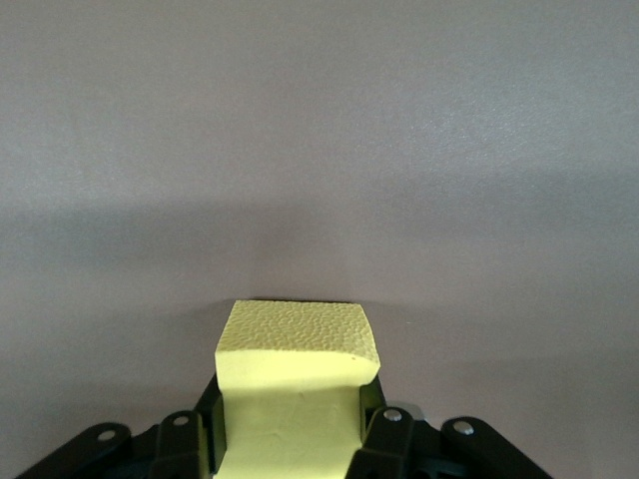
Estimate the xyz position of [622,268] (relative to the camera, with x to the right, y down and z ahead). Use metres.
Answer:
(0.156, 0.014, 0.199)

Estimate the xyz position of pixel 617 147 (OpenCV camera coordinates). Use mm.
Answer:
(147, -47, 190)

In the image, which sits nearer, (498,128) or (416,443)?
(416,443)

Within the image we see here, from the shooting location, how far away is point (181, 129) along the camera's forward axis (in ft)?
0.602

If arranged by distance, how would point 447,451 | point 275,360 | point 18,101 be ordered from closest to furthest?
point 447,451, point 275,360, point 18,101

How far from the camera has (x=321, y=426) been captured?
0.459ft

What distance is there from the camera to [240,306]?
176 mm

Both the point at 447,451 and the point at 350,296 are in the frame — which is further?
the point at 350,296

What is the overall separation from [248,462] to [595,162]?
8.24 inches

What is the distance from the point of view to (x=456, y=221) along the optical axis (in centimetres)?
19.3

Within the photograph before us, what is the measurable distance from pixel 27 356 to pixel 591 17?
12.78 inches

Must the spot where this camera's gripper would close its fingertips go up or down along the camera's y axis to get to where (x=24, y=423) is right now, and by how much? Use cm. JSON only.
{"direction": "down", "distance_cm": 3.7}

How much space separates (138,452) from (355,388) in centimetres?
7.1

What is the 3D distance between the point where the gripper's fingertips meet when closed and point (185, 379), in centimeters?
7.1

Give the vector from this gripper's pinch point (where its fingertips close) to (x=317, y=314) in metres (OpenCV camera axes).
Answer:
(0.009, -0.027, 0.006)

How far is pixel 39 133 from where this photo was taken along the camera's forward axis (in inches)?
7.18

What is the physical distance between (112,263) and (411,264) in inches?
5.90

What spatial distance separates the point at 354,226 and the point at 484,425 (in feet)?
0.351

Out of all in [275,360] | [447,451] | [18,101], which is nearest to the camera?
[447,451]

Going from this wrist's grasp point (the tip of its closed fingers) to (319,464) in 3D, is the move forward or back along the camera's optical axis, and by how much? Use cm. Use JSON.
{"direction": "back", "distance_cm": 2.2}

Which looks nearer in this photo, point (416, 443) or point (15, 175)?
point (416, 443)

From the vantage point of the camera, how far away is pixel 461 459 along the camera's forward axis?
98mm

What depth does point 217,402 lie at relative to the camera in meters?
0.128

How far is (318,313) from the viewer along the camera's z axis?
0.561 ft

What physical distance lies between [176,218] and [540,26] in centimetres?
19.7

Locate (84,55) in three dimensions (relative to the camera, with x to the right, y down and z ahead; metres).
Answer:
(-0.111, -0.087, 0.178)

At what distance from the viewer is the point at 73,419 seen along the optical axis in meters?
0.202
